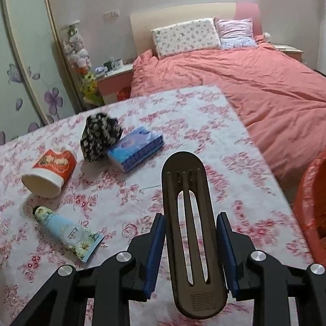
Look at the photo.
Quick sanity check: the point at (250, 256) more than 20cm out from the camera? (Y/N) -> N
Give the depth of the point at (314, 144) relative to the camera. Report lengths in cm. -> approximately 55.0cm
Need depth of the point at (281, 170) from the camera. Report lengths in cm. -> approximately 53.7cm
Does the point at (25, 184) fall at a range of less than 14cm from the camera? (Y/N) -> N
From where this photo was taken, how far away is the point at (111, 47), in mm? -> approximately 1959mm
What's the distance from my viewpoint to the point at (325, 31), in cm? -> approximately 161.6cm
